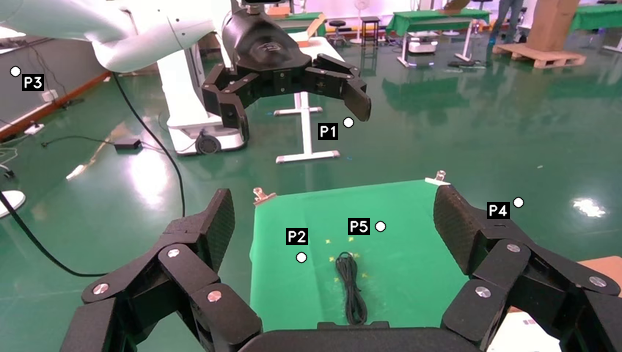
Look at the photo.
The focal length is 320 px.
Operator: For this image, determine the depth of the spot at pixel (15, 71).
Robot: 209.5 centimetres
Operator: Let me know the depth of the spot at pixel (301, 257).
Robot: 75.8 centimetres
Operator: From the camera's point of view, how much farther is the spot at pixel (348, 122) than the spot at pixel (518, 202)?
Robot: 65.3 centimetres
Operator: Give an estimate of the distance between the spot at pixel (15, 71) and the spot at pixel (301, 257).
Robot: 251.7 centimetres
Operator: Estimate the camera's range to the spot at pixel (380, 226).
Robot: 84.3 centimetres
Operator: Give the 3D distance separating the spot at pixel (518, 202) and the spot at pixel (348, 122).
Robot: 92.9 centimetres
